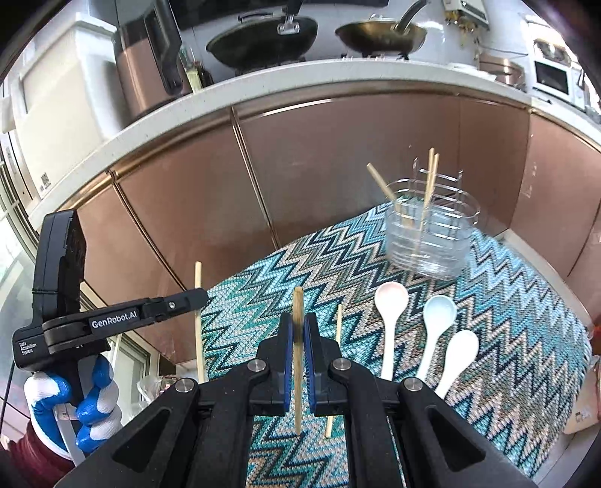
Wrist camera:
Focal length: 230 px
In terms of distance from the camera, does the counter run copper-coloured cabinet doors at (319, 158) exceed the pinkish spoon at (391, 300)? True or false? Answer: true
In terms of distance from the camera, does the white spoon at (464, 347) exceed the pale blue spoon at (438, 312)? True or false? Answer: false
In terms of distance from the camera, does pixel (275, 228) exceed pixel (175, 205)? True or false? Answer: true
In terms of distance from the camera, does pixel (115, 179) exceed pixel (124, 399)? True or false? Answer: false
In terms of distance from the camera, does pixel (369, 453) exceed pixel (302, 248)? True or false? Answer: false
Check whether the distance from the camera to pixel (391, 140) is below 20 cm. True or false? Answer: false
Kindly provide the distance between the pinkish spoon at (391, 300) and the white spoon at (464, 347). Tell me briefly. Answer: The distance from the pinkish spoon at (391, 300) to the white spoon at (464, 347) is 13.1 cm.
